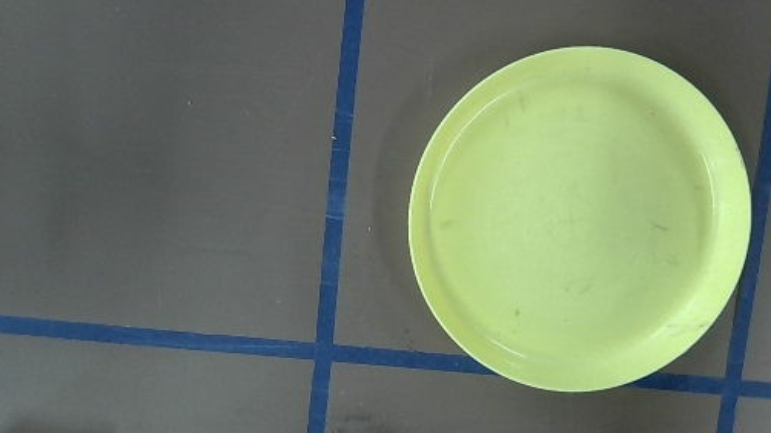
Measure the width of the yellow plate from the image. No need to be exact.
Roughly 19 centimeters.
